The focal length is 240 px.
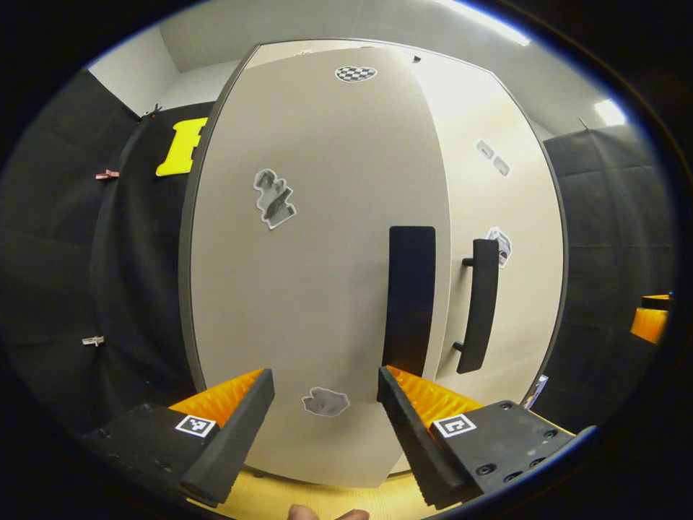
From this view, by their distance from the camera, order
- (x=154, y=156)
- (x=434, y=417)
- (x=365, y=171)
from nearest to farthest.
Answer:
(x=434, y=417) < (x=365, y=171) < (x=154, y=156)

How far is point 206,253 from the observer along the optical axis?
0.639ft

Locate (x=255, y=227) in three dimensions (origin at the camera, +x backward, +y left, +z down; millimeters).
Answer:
(-193, 80, -34)

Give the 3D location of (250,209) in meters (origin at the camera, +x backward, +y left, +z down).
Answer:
(-0.194, 0.087, -0.053)

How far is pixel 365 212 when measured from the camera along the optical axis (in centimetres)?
18.2

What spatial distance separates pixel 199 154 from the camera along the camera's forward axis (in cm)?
20.0

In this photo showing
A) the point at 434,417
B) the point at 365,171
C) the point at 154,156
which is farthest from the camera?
the point at 154,156

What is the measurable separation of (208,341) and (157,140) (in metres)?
1.00

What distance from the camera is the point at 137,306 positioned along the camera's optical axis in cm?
55.8

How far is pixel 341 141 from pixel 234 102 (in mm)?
169

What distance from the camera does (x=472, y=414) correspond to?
67 millimetres

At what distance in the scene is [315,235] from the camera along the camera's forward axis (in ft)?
0.62

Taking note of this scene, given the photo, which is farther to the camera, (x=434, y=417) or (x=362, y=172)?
(x=362, y=172)

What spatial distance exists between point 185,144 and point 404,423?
104.7 cm

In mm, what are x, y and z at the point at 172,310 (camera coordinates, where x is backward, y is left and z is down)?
(-612, 596, 199)

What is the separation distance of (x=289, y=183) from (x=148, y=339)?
86.9 centimetres

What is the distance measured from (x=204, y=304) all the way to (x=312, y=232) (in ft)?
0.44

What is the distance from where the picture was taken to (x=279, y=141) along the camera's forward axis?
0.19 metres

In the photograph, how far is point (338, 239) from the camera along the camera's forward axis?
185 mm

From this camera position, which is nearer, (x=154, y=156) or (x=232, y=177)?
(x=232, y=177)

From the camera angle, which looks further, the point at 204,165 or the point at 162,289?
the point at 162,289

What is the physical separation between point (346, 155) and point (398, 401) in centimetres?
20.9

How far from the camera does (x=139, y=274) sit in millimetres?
570
